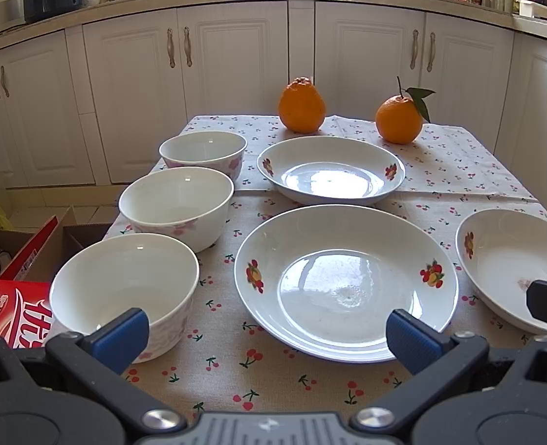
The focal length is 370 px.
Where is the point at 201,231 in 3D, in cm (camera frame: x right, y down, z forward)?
(-6.3, 0.8, 31.3)

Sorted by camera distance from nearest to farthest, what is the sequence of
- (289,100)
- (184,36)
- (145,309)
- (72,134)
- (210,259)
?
(145,309), (210,259), (289,100), (184,36), (72,134)

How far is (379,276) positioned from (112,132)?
1289mm

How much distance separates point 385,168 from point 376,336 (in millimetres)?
263

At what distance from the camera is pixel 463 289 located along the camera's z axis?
0.980 ft

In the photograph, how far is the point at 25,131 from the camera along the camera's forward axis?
4.220 ft

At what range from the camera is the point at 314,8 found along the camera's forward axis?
103.3cm

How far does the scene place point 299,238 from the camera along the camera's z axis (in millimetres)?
338

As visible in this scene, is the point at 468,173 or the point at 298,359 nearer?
the point at 298,359

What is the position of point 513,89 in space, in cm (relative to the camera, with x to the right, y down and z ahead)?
(89.6, -49.5, 107.8)

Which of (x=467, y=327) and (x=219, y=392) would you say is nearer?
(x=219, y=392)

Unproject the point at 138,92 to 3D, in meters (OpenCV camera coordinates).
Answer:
(-0.494, -0.477, 1.210)

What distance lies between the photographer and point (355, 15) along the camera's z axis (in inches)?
40.84

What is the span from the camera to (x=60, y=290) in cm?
23.0

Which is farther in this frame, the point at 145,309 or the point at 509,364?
the point at 145,309

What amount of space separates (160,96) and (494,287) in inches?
48.24

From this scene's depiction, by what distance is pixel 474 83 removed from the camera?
1124 millimetres

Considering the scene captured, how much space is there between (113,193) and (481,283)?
1461 mm

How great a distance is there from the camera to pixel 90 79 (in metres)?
1.18

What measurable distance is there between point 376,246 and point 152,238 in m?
0.20

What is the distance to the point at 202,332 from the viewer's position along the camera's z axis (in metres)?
0.27

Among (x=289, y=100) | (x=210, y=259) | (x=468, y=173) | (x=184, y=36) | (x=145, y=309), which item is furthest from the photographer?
(x=184, y=36)

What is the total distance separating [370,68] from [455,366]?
123.8 centimetres
